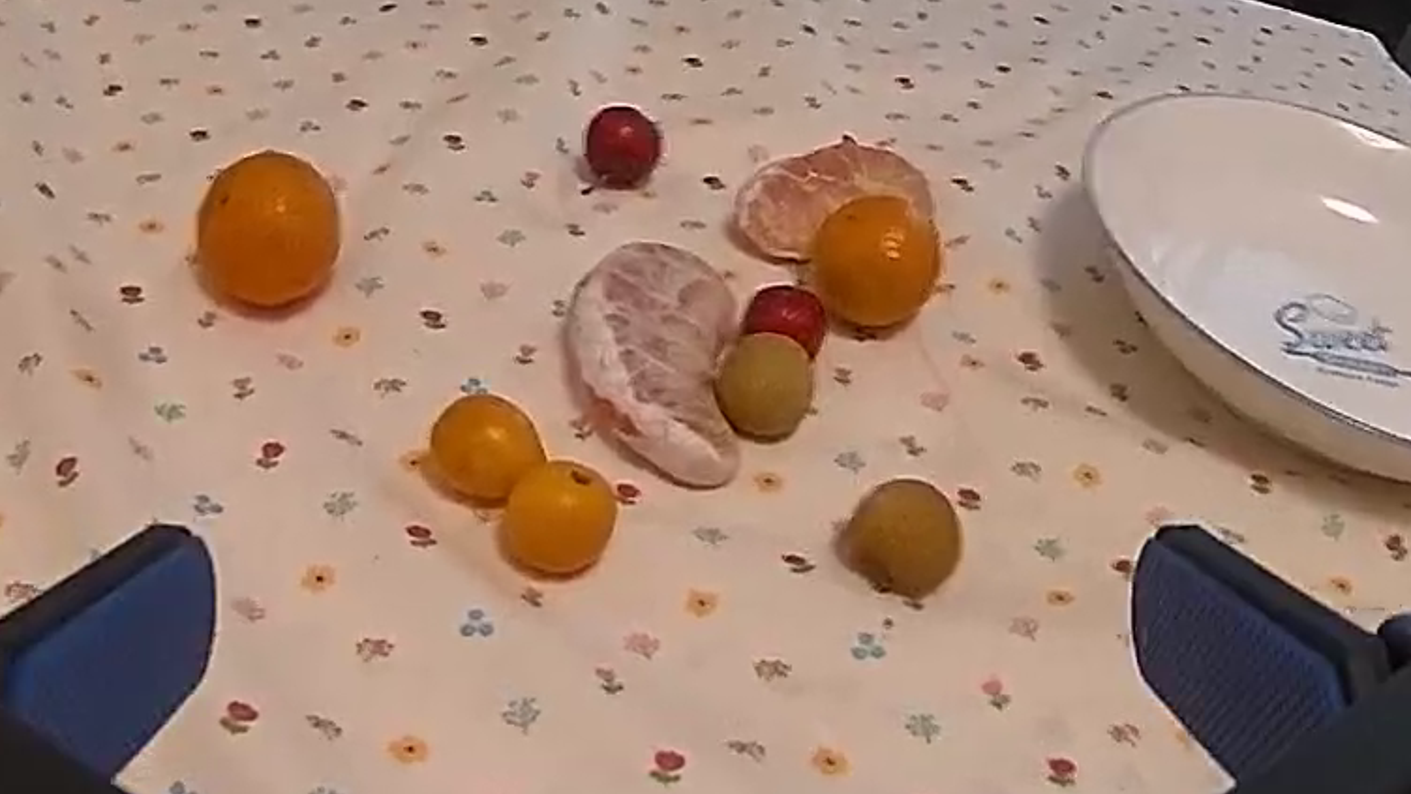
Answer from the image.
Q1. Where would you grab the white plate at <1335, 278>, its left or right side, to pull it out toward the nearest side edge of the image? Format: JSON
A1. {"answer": "right"}

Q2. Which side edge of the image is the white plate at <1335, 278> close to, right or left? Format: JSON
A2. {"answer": "right"}

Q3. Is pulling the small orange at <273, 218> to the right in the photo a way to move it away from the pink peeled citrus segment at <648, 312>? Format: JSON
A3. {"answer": "no"}

